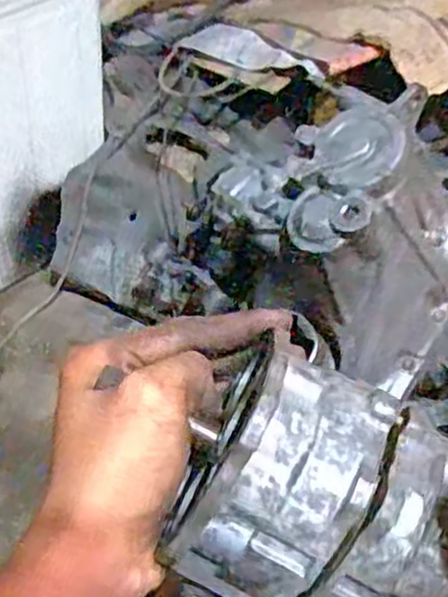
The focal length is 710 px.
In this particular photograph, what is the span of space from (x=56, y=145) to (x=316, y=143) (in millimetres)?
514

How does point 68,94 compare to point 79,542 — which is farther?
point 68,94

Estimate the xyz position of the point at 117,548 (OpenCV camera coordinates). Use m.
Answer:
(-0.040, 0.094, 0.254)

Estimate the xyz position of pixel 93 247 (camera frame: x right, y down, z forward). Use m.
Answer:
(-0.215, -0.083, 1.168)

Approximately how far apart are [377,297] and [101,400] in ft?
1.891

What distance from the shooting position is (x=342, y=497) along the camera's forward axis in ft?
0.803

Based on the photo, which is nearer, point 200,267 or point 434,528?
point 434,528

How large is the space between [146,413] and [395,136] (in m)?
0.551

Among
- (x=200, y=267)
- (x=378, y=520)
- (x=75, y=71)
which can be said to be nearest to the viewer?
(x=378, y=520)

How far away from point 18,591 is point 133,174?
0.970 m

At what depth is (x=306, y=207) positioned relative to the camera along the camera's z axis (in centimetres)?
75.9

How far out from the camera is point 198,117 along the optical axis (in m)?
1.143

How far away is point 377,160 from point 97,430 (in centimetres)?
54.4

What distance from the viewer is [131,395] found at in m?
0.260

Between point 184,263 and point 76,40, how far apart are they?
39.4 centimetres

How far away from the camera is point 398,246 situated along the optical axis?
77.5cm

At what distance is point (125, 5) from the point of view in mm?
1278

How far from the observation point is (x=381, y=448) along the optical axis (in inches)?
10.10

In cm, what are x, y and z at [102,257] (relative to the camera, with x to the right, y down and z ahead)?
(-20.0, -6.5, 116.5)

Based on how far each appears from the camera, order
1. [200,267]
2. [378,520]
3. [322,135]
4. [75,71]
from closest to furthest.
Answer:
[378,520] → [322,135] → [200,267] → [75,71]

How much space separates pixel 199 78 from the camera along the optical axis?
1.143 meters

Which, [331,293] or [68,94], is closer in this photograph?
[331,293]

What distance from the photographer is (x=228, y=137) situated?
3.648 ft
